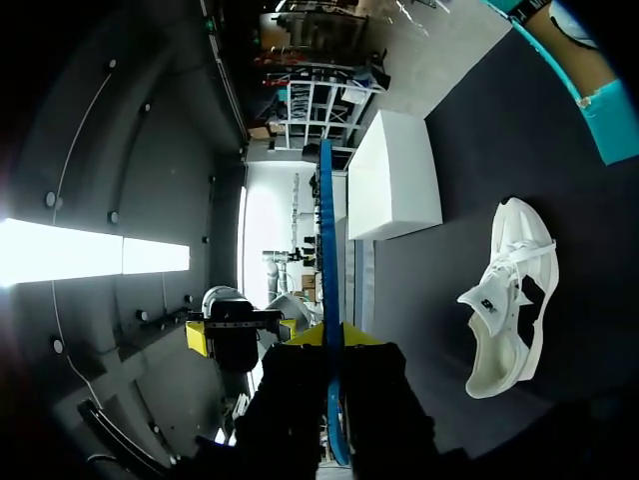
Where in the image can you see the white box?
[393,181]

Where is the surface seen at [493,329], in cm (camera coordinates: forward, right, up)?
(16.4, 17.0, -8.9)

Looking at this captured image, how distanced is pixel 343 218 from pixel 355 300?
2.106 ft

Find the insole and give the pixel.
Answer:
[327, 279]

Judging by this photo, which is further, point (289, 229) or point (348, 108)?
point (289, 229)

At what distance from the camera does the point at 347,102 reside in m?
3.29

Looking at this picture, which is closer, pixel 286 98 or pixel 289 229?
pixel 286 98

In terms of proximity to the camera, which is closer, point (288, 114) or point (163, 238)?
point (163, 238)

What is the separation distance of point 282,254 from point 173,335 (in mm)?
2246

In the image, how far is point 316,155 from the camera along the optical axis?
4049mm

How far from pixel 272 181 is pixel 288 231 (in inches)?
49.69

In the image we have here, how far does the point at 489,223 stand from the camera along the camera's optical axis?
1.006 feet

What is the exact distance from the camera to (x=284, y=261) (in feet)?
5.53

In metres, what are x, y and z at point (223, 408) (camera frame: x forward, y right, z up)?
(3.451, -2.745, -3.986)

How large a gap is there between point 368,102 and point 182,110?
3281 mm

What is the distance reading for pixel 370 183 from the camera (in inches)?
21.53

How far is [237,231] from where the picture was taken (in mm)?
4338

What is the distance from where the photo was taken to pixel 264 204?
14.903ft

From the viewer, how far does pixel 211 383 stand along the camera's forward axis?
11.242ft
